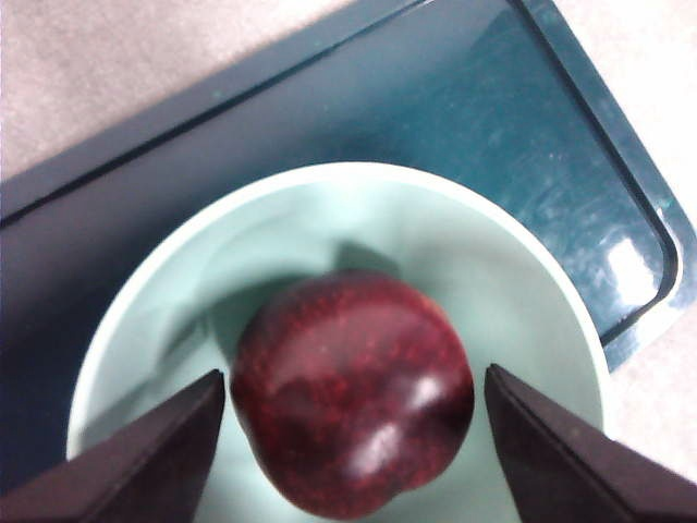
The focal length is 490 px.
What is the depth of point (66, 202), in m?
0.15
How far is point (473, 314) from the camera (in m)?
0.15
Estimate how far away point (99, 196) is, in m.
0.16
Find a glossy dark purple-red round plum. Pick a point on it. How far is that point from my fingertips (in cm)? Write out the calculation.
Where the fingertips would meet: pixel (360, 381), depth ≈ 12.3 cm
Glossy dark purple-red round plum: pixel (354, 393), depth ≈ 10.5 cm
Forward = object depth - fingertip depth = 10.5 - 12.3 = -1.8 cm
Right of the fingertips ≈ -0.1 cm
Down from the fingertips ≈ -0.2 cm
Total distance = √(forward² + right² + down²) = √((-1.8)² + (-0.1)² + (-0.2)²) = 1.8 cm
